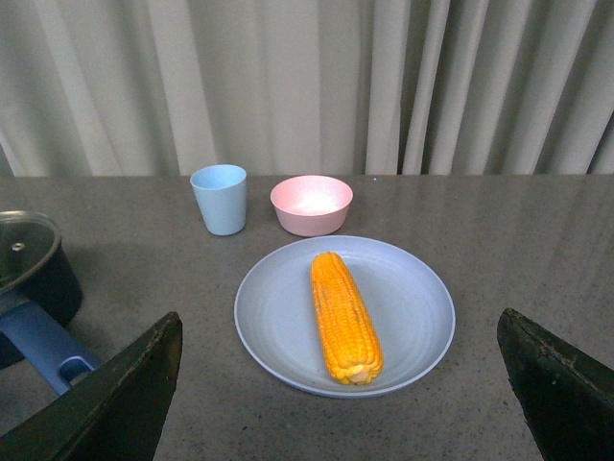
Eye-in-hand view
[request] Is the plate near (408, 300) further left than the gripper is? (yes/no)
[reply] no
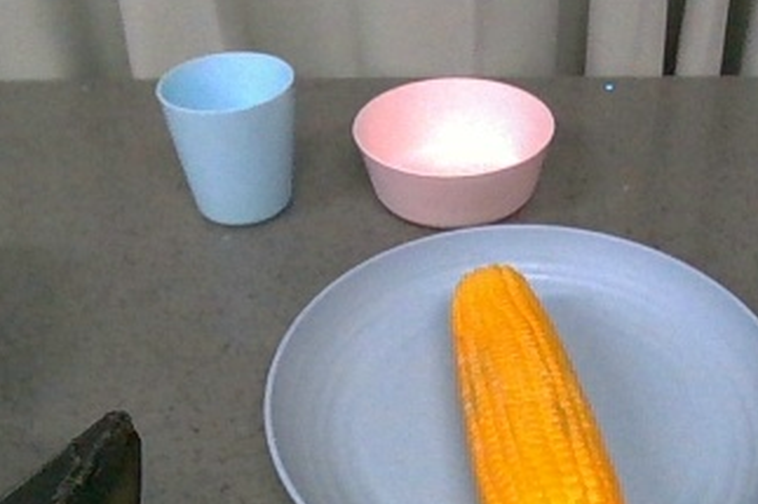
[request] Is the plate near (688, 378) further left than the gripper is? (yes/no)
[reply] no
